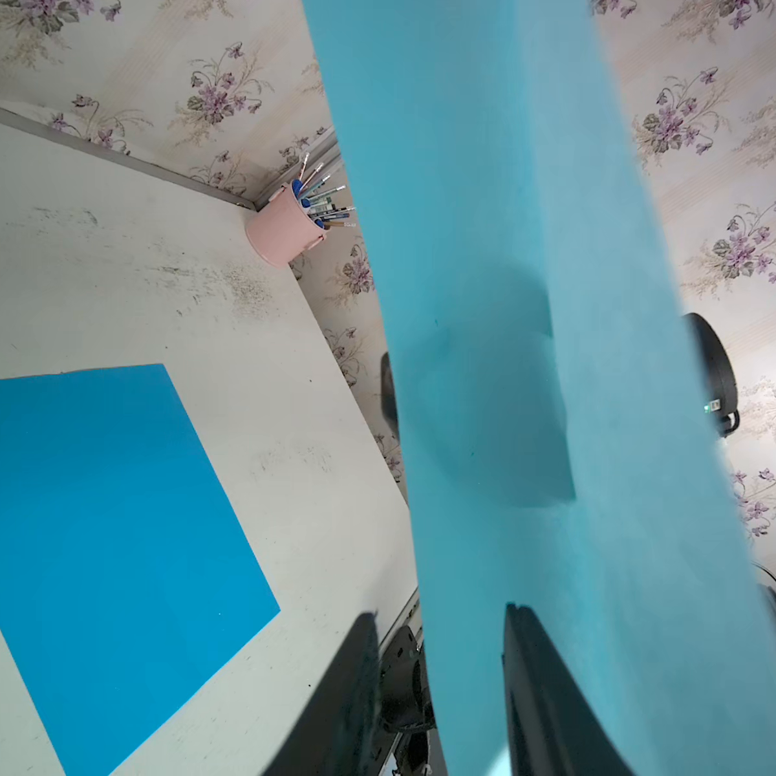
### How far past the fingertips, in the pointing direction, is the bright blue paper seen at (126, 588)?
198 millimeters.

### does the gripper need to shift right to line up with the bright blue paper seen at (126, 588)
No.

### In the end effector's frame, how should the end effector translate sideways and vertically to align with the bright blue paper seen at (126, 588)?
Left by 278 millimeters, then down by 231 millimeters.

